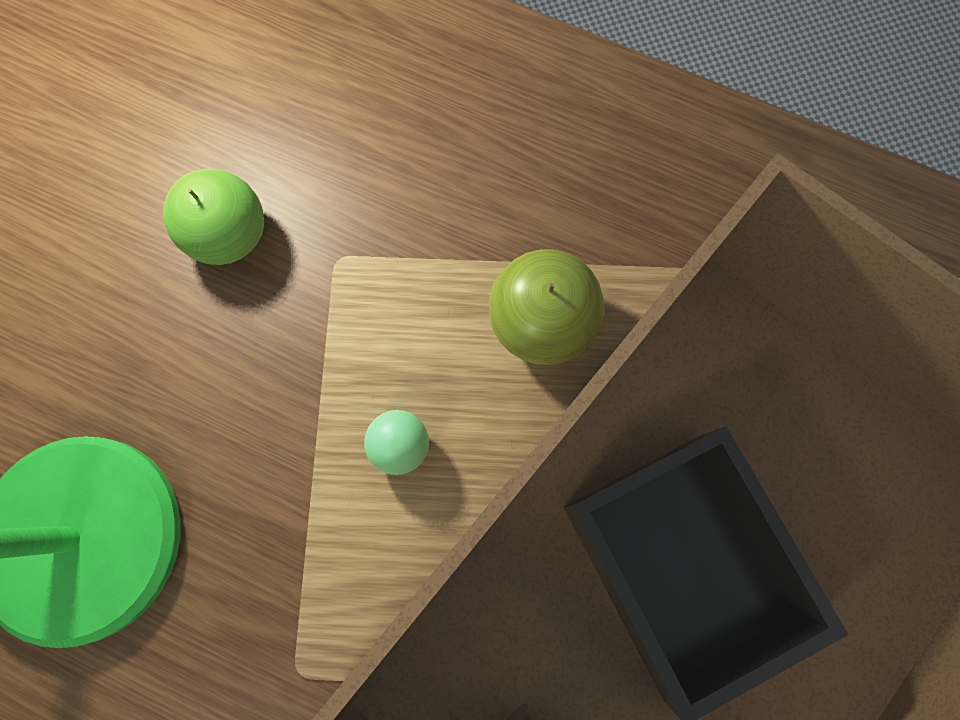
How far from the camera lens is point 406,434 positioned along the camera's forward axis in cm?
39.9

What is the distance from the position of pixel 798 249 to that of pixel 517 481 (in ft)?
0.715

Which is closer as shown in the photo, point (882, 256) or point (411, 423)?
point (882, 256)

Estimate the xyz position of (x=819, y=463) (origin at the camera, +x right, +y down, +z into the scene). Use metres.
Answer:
(0.216, 0.066, 0.426)

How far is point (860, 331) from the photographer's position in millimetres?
407

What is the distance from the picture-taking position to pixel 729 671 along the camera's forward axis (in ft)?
1.213

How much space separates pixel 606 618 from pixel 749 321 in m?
0.214

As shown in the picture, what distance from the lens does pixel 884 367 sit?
42.0 cm

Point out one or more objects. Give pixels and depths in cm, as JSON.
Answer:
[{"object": "tray", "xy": [704, 574], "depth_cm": 40.9}]

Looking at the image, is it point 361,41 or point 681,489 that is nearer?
point 681,489

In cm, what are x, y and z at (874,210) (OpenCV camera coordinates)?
(27.6, -10.4, 46.8)

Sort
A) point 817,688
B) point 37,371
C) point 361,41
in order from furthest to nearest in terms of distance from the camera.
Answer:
point 361,41 > point 37,371 > point 817,688

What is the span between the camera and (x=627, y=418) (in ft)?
1.423

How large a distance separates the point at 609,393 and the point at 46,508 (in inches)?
14.17

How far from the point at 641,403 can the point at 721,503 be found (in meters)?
0.079

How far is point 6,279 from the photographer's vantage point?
0.466 m

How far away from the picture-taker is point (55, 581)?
15.89 inches

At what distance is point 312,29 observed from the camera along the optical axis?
0.507 metres
